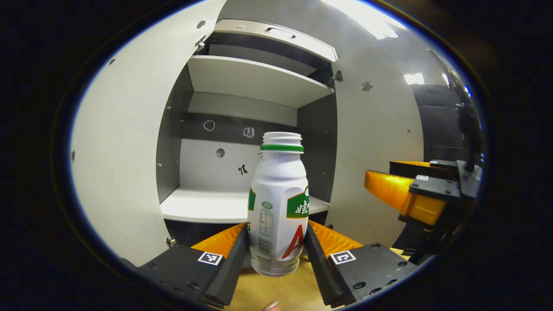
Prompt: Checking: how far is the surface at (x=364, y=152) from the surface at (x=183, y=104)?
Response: About 23.4 in

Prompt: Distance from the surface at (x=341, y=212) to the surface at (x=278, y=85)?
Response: About 20.7 in

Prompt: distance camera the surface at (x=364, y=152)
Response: About 12.2 in

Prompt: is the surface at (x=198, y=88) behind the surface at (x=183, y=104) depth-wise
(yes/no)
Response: Yes

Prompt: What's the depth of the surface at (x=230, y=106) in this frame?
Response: About 20.4 in

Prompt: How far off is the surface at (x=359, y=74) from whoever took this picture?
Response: About 11.6 in

